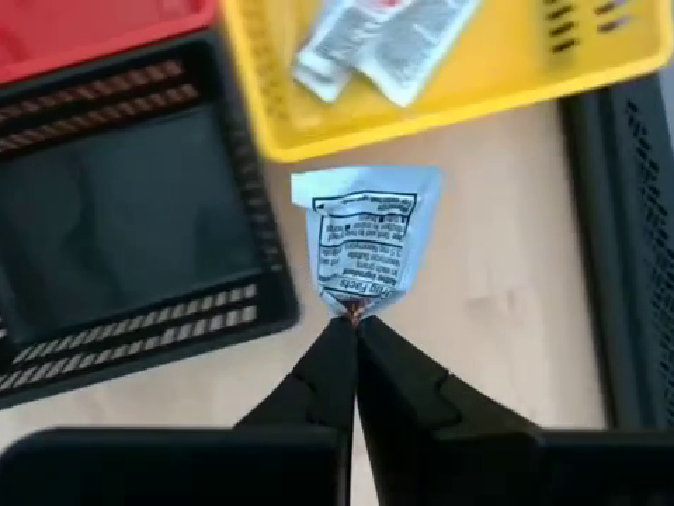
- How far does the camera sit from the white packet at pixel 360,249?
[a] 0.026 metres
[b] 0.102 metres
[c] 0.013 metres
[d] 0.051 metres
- b
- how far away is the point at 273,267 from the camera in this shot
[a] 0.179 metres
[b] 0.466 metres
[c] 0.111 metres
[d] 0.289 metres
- a
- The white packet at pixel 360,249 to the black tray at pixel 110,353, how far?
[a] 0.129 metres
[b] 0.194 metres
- a
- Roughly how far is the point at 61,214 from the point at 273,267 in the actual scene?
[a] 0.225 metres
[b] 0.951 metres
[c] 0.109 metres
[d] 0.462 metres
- c
